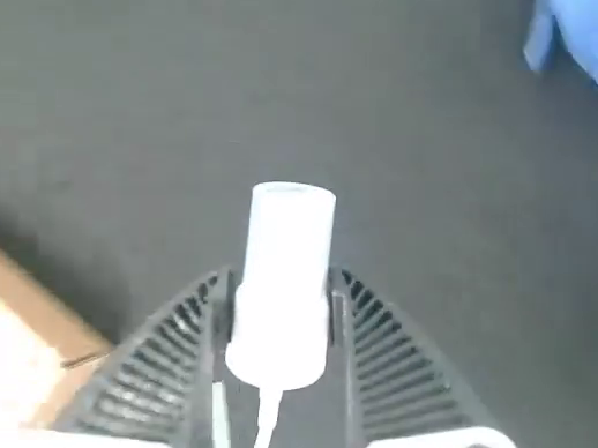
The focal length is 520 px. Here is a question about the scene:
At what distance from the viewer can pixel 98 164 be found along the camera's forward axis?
0.303 meters

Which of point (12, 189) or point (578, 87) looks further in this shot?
point (12, 189)

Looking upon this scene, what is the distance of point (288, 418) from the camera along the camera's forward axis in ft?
0.928

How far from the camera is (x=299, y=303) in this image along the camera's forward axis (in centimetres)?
12.3

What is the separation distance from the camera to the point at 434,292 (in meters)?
0.271

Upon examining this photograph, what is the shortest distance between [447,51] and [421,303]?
5.19 inches

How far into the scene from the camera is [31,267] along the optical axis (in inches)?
12.11

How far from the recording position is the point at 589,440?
10.13 inches

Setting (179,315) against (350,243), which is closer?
(179,315)

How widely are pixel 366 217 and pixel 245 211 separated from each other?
6.6 centimetres

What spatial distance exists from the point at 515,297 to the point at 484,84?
110 mm

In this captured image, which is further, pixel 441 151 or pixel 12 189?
pixel 12 189

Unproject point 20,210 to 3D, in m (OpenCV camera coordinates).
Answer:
(-0.163, -0.008, 0.310)

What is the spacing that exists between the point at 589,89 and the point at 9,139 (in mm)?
320

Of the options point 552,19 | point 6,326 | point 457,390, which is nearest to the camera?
point 457,390

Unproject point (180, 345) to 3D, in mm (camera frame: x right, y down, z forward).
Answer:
(-23, 23, 101)

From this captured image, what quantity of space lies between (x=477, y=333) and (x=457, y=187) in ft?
0.246

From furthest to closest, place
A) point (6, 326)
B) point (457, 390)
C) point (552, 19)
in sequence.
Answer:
point (6, 326), point (552, 19), point (457, 390)

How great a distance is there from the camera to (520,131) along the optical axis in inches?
10.43

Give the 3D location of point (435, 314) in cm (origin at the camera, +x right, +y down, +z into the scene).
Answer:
(7.1, 4.7, 27.1)

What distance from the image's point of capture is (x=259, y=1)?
0.947 feet

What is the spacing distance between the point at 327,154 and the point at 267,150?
33mm

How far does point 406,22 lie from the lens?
0.275m
